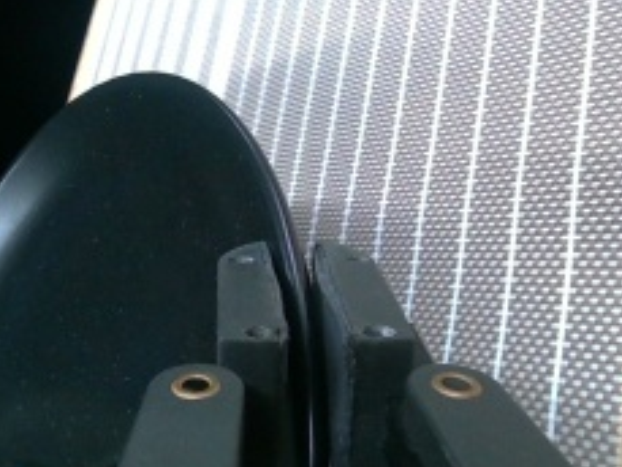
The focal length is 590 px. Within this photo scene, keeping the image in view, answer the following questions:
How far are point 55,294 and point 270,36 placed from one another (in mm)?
127

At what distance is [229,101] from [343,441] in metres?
0.185

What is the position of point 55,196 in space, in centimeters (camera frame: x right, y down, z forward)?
(-9.1, -1.3, 20.2)

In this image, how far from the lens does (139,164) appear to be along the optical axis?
0.175 m

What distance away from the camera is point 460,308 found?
0.486 feet

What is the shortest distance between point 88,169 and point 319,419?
14.2 cm

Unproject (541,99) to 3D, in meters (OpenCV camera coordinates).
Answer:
(0.055, -0.032, 0.151)

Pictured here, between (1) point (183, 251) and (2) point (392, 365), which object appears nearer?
(2) point (392, 365)

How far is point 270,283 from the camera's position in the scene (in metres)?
0.090

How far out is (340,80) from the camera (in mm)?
200

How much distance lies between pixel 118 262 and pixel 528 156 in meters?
0.119

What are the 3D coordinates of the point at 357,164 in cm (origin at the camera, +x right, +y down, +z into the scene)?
(1.3, -2.1, 18.4)

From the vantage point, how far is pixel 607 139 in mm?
138

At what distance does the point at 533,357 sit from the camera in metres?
0.134

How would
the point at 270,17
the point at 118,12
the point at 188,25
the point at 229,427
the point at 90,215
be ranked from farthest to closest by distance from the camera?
1. the point at 118,12
2. the point at 188,25
3. the point at 270,17
4. the point at 90,215
5. the point at 229,427

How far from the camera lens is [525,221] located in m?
0.145

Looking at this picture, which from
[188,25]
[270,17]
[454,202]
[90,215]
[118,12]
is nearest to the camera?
[454,202]

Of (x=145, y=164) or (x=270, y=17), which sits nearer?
(x=145, y=164)

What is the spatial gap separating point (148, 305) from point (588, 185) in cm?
11.7

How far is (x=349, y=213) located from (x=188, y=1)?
0.169 metres

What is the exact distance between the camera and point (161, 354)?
0.159m

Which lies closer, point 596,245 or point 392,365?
point 392,365

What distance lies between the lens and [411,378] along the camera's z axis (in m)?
0.074
